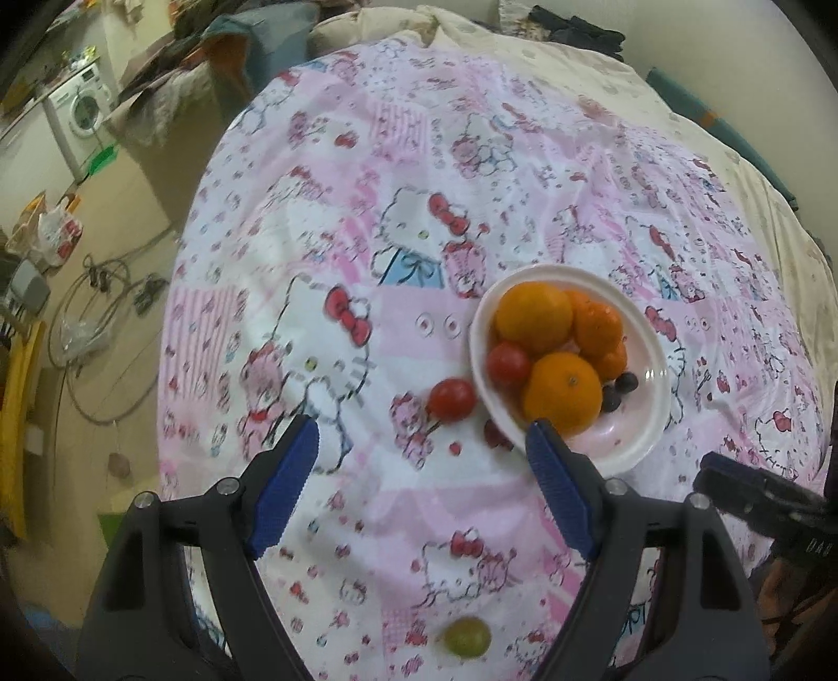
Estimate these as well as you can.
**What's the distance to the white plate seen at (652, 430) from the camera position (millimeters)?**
214

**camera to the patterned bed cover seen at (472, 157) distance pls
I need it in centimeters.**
36.9

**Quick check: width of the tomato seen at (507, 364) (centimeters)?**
3.4

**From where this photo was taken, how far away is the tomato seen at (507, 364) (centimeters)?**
21.9

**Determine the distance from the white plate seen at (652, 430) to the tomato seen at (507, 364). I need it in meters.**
0.150

